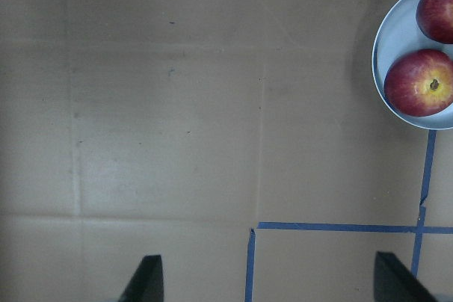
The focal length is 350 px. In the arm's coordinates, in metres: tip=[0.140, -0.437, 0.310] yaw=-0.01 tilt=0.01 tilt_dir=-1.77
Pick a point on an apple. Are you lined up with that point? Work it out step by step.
Apple: pixel (447, 9)
Where the gripper would land: (250, 156)
Offset right in the picture: about 0.215 m
Offset up in the picture: about 0.172 m
Picture right, in the arm's axes = (cos(yaw), sin(yaw)) = (cos(-0.01), sin(-0.01)) = (1.000, -0.010)
Picture up, in the arm's axes = (-sin(yaw), cos(yaw)) = (0.010, 1.000)
Move = offset right * picture right + offset up * picture up = 0.215 * (1.000, -0.010) + 0.172 * (0.010, 1.000) = (0.217, 0.170) m
Target = tip + move = (0.140, -0.437) + (0.217, 0.170) = (0.357, -0.267) m
Distance to move = sqrt(0.217^2 + 0.170^2) = 0.276 m
Lined up (within 0.02 m)? 0.276 >= 0.02, so no
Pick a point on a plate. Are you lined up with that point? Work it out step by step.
Plate: pixel (399, 36)
Where the gripper would land: (250, 156)
Offset right in the picture: about 0.192 m
Offset up in the picture: about 0.156 m
Picture right, in the arm's axes = (cos(yaw), sin(yaw)) = (cos(-0.01), sin(-0.01)) = (1.000, -0.010)
Picture up, in the arm's axes = (-sin(yaw), cos(yaw)) = (0.010, 1.000)
Move = offset right * picture right + offset up * picture up = 0.192 * (1.000, -0.010) + 0.156 * (0.010, 1.000) = (0.194, 0.154) m
Target = tip + move = (0.140, -0.437) + (0.194, 0.154) = (0.334, -0.283) m
Distance to move = sqrt(0.194^2 + 0.154^2) = 0.248 m
Lined up (within 0.02 m)? 0.248 >= 0.02, so no
